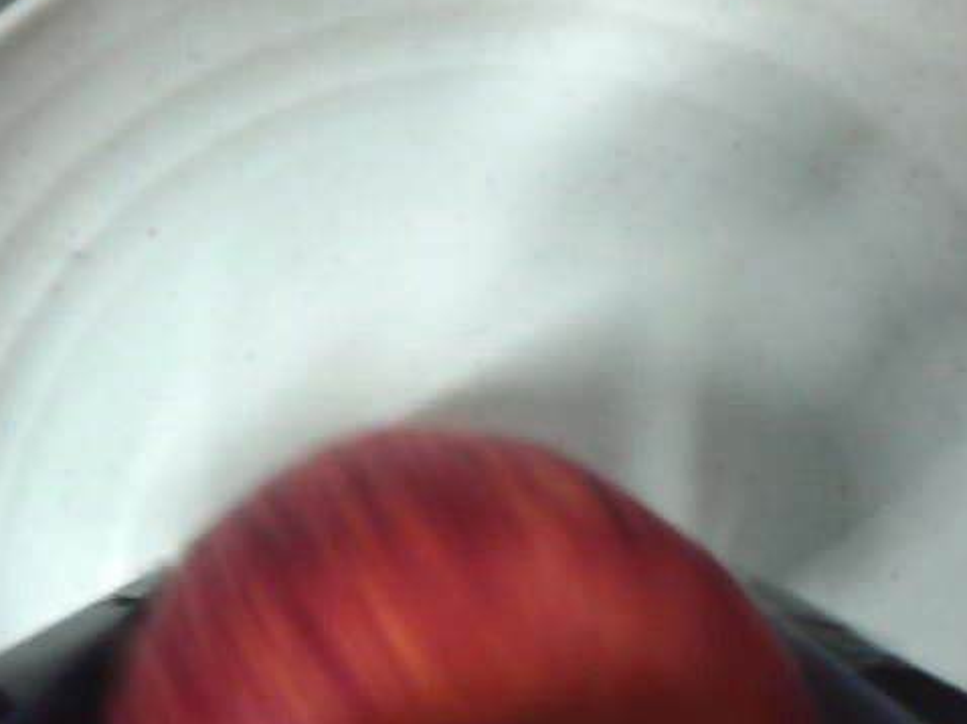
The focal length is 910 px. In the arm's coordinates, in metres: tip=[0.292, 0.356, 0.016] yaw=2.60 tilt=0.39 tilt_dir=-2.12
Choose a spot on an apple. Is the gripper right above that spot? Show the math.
Apple: pixel (458, 686)
Spot straight below the gripper: (452, 593)
Error right in the image ~ -0.001 m
Error up in the image ~ 0.003 m
Image right, in the arm's axes = (cos(yaw), sin(yaw)) = (cos(2.60), sin(2.60)) = (-0.857, 0.516)
Image up, in the arm's axes = (-sin(yaw), cos(yaw)) = (-0.516, -0.857)
Move = error right * image right + error up * image up = -0.001 * (-0.857, 0.516) + 0.003 * (-0.516, -0.857) = (-0.001, -0.003) m
Target = tip + move = (0.292, 0.356) + (-0.001, -0.003) = (0.291, 0.353) m
Distance to move = sqrt((-0.001)**2 + (-0.003)**2) = 0.003 m
Lined up (within 0.02 m)? 0.003 < 0.02, so yes
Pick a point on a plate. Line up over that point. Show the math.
Plate: pixel (197, 239)
Spot straight below the gripper: (452, 593)
Error right in the image ~ -0.034 m
Error up in the image ~ 0.049 m
Image right, in the arm's axes = (cos(yaw), sin(yaw)) = (cos(2.60), sin(2.60)) = (-0.857, 0.516)
Image up, in the arm's axes = (-sin(yaw), cos(yaw)) = (-0.516, -0.857)
Move = error right * image right + error up * image up = -0.034 * (-0.857, 0.516) + 0.049 * (-0.516, -0.857) = (0.004, -0.060) m
Target = tip + move = (0.292, 0.356) + (0.004, -0.060) = (0.296, 0.296) m
Distance to move = sqrt(0.004**2 + (-0.060)**2) = 0.060 m
Lined up before moving (within 0.02 m)? 0.060 >= 0.02, so no
